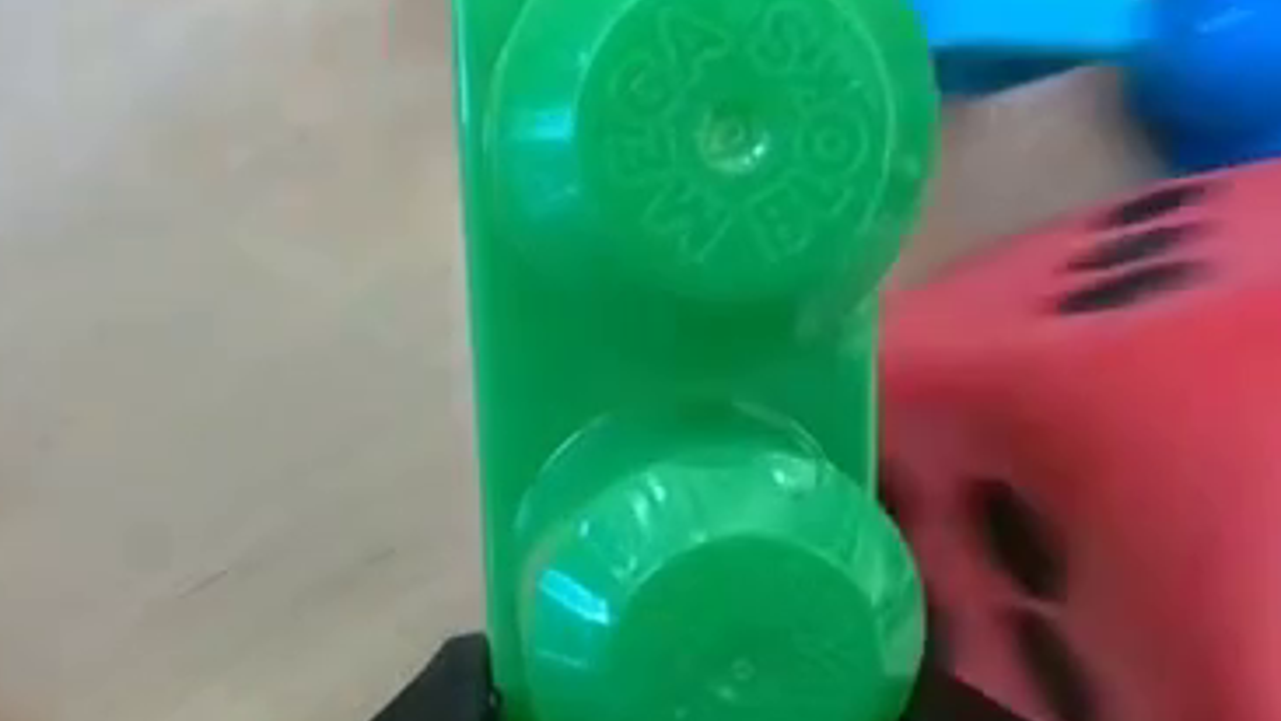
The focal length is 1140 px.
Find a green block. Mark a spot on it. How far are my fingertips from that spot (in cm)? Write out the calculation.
Where the fingertips would meet: pixel (677, 681), depth ≈ 11.0 cm
Green block: pixel (691, 57), depth ≈ 6.6 cm
Ahead = object depth - fingertip depth = 6.6 - 11.0 = -4.4 cm
Right of the fingertips ≈ -0.3 cm
Down from the fingertips ≈ -4.4 cm
Straight-line distance = √(ahead² + right² + down²) = √((-4.4)² + (-0.3)² + (-4.4)²) = 6.2 cm
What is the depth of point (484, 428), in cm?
8.5
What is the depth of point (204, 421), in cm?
15.4
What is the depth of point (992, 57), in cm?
15.6
